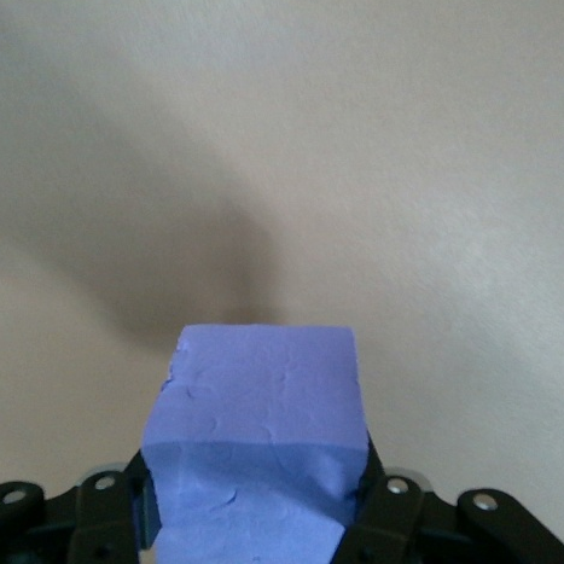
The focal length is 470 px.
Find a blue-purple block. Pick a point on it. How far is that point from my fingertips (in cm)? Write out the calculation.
Where the fingertips would meet: pixel (263, 456), depth: about 16.4 cm
Blue-purple block: pixel (255, 448), depth: about 11.6 cm
Ahead = object depth - fingertip depth = 11.6 - 16.4 = -4.8 cm
Right of the fingertips: about 0.1 cm
Down from the fingertips: about -2.0 cm
Straight-line distance = sqrt(ahead^2 + right^2 + down^2) = sqrt((-4.8)^2 + 0.1^2 + (-2.0)^2) = 5.2 cm
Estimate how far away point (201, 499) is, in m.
0.121
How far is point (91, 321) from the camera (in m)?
0.229
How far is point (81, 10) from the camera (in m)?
0.185
